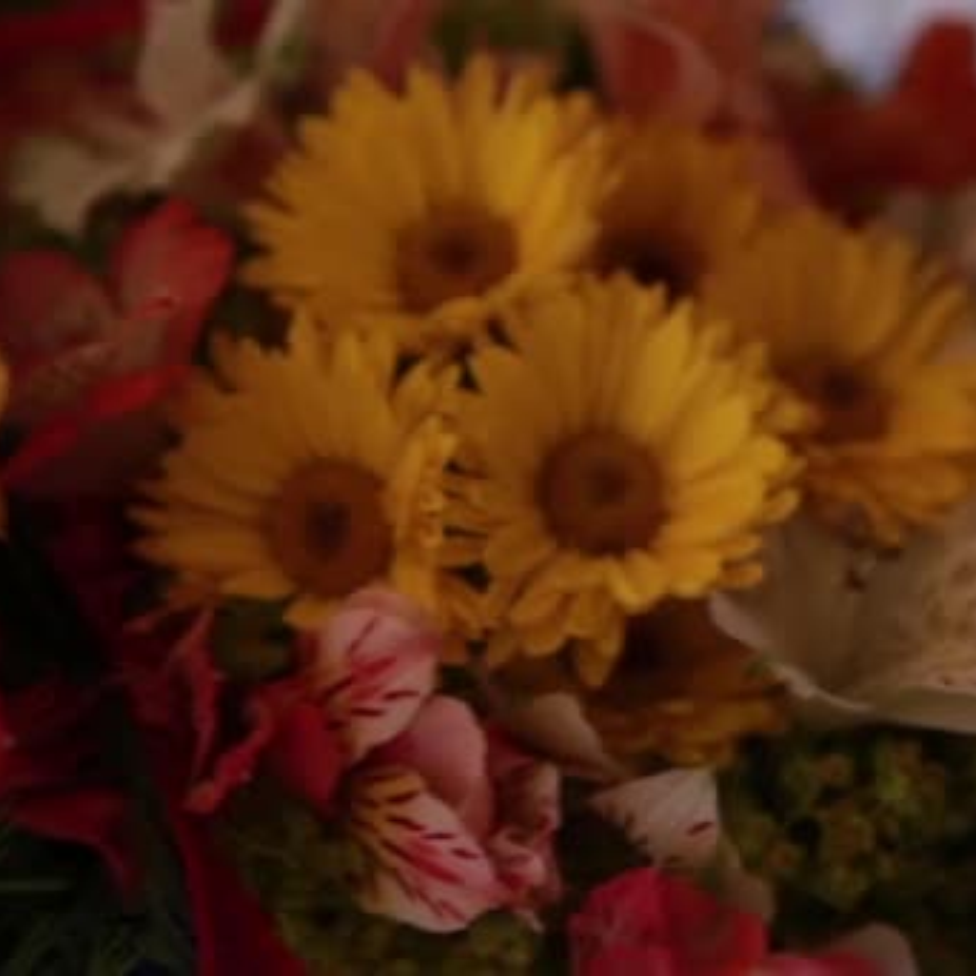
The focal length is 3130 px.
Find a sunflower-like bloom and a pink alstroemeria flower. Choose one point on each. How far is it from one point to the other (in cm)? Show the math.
Sunflower-like bloom: pixel (612, 469), depth ≈ 55.2 cm
Pink alstroemeria flower: pixel (392, 769), depth ≈ 52.5 cm
Gap in the image plane ≈ 6.3 cm
Depth gap = 55.2 - 52.5 = 2.7 cm
Distance = √(gap in the image plane² + depth gap²) = √(6.3² + 2.7²) = 6.9 cm
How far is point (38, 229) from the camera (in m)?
0.598
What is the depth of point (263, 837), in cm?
52.4
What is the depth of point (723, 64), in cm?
62.7
